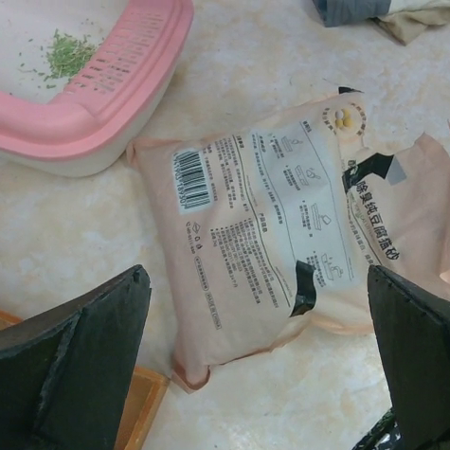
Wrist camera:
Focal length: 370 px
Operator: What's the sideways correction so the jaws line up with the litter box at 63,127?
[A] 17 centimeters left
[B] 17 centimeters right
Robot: A
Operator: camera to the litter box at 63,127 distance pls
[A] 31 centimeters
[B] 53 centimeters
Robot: A
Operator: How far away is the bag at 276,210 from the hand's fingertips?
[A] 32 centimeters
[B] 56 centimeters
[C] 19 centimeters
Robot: C
